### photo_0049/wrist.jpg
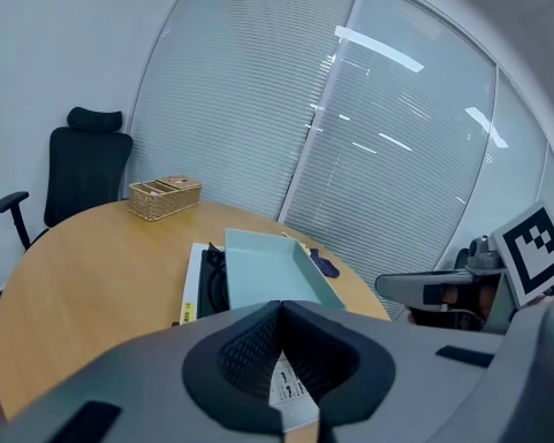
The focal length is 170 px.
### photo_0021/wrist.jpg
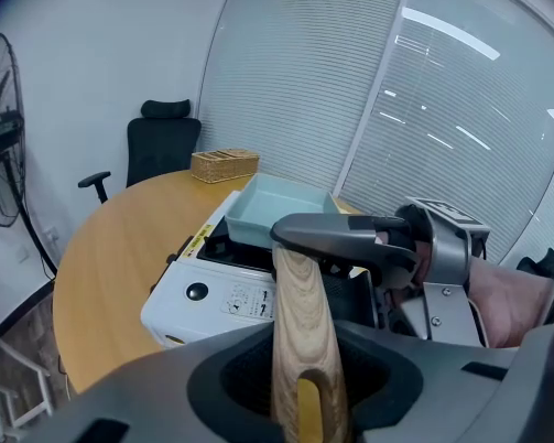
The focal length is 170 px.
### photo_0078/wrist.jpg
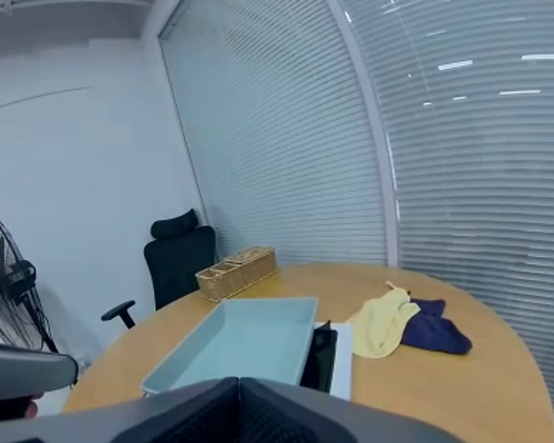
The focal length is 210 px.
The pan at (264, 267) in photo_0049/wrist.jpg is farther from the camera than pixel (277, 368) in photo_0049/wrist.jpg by 5 inches.
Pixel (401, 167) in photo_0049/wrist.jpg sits 29 inches from the camera.
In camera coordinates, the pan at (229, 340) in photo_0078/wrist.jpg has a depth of 11 inches.
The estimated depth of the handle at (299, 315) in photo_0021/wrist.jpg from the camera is 3 inches.
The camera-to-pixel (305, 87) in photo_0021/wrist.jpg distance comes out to 27 inches.
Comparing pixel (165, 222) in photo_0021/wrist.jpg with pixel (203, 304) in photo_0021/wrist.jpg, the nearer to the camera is pixel (203, 304) in photo_0021/wrist.jpg.
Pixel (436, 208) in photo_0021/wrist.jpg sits 4 inches from the camera.
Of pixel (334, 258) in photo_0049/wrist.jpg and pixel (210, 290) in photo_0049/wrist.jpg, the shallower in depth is pixel (210, 290) in photo_0049/wrist.jpg.
